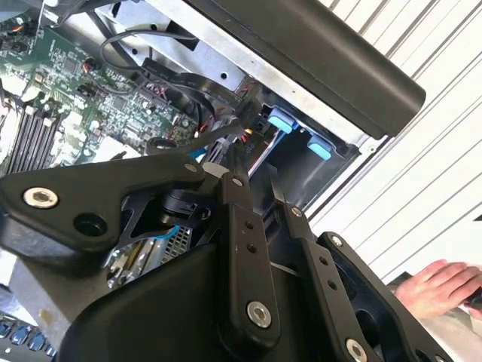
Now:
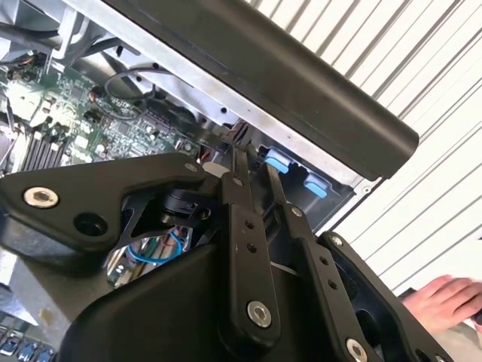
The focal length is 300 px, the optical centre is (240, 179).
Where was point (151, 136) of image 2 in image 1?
[148, 112]
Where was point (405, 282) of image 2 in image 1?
[403, 264]
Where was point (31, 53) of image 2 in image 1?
[20, 21]
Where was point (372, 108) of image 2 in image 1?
[379, 61]
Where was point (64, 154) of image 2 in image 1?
[57, 131]
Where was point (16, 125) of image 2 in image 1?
[6, 100]
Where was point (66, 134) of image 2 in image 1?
[59, 110]
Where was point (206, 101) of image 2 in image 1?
[206, 65]
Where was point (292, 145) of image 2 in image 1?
[296, 100]
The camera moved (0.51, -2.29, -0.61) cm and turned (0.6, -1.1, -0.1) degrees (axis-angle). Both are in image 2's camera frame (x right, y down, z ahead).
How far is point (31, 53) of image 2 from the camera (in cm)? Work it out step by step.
In image 1: (20, 21)
Lens distortion: small
With the camera's turn undone = (20, 21) rotated by (-0.6, 1.1, 0.1) degrees = (30, 27)
Shift in y = 27 - 53 = -26 px
Pixels from centre = 27 - 179 = -152 px
Depth = (focal length * move down - pixels from centre * move ahead) / shift = (300 * (-2.29) - (-152) * (-0.61)) / (-26) = (-687 - 92.72) / (-26) = -779.72 / (-26) = 30.0 cm
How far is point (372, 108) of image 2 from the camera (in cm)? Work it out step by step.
In image 1: (379, 61)
Lens distortion: small
With the camera's turn undone = (379, 61) rotated by (-0.6, 1.1, 0.1) degrees = (386, 64)
Shift in y = 64 - 108 = -44 px
Pixels from centre = 64 - 179 = -115 px
Depth = (focal length * move down - pixels from centre * move ahead) / shift = (300 * (-2.29) - (-115) * (-0.61)) / (-44) = (-687 - 70.15) / (-44) = -757.15 / (-44) = 17.2 cm
